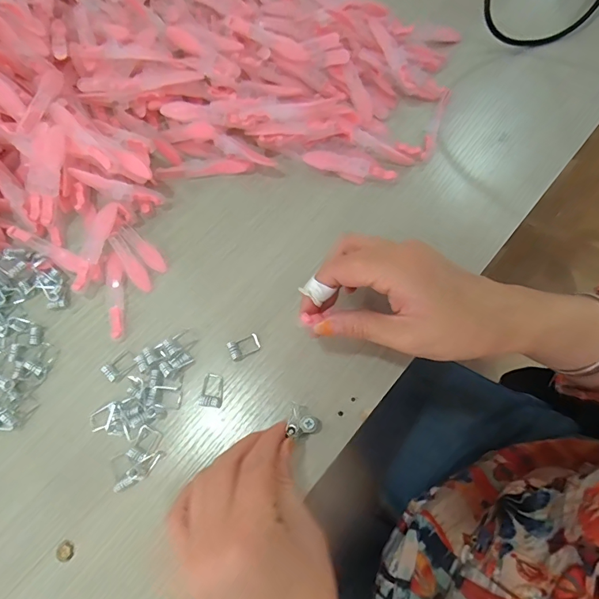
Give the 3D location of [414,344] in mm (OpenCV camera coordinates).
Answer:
(68, 27, 240)

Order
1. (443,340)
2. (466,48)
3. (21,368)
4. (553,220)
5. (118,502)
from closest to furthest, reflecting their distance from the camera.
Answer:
1. (443,340)
2. (118,502)
3. (21,368)
4. (466,48)
5. (553,220)

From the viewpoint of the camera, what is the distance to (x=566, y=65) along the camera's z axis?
38.2cm

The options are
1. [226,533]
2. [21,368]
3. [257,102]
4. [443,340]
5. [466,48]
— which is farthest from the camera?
[466,48]

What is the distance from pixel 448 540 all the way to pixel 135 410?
0.277m

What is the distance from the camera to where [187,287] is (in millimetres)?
327

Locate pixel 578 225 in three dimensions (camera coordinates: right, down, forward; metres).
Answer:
(0.758, -0.201, 1.104)

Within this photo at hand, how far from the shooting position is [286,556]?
20.0cm

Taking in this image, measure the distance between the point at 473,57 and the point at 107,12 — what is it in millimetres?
368

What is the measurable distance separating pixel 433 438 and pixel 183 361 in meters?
0.299

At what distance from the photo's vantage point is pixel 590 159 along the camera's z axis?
1.089m

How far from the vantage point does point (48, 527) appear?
269mm

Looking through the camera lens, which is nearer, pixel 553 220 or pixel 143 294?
pixel 143 294

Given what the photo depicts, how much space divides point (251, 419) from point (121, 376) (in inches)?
4.03

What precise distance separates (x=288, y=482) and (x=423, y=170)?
0.886 feet

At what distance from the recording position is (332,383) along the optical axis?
29.2 cm

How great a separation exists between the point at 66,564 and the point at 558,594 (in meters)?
0.290

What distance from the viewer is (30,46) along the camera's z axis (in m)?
0.355

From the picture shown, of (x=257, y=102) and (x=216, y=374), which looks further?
(x=257, y=102)

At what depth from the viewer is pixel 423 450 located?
1.490 feet

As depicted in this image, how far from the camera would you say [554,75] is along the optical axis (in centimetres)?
38.7

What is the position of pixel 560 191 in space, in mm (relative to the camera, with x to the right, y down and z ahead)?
(707, -292, 1101)

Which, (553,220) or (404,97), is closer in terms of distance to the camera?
(404,97)
